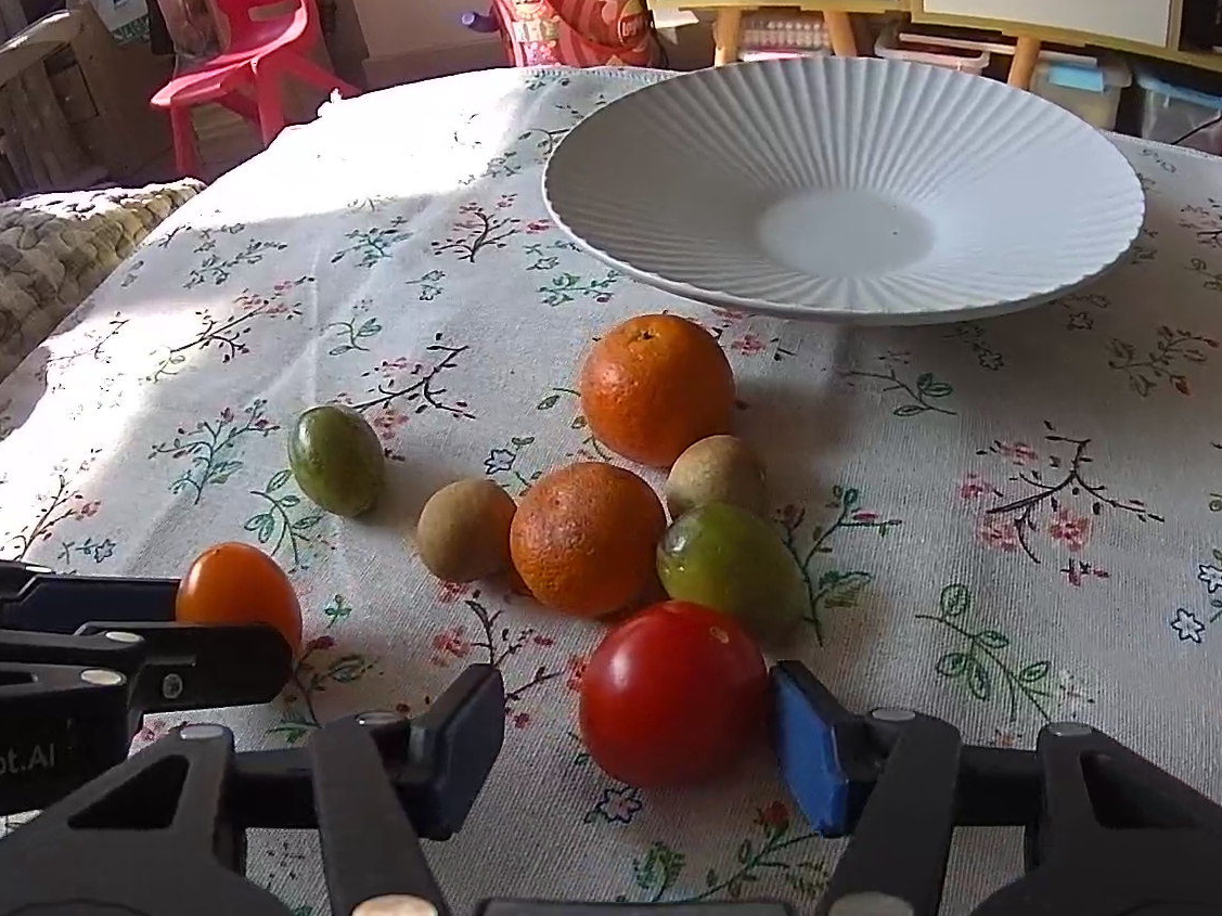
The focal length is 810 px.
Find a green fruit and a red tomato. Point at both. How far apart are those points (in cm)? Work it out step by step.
Green fruit: pixel (333, 444), depth ≈ 21.5 cm
Red tomato: pixel (677, 688), depth ≈ 14.2 cm
Gap across the image ≈ 10.4 cm
Depth gap = 21.5 - 14.2 = 7.3 cm
Distance = sqrt(gap across the image^2 + depth gap^2) = sqrt(10.4^2 + 7.3^2) = 12.7 cm
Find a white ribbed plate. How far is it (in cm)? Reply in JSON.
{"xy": [851, 190], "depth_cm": 30.2}
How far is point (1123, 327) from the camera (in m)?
0.24
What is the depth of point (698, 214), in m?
0.29
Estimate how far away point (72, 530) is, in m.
0.24
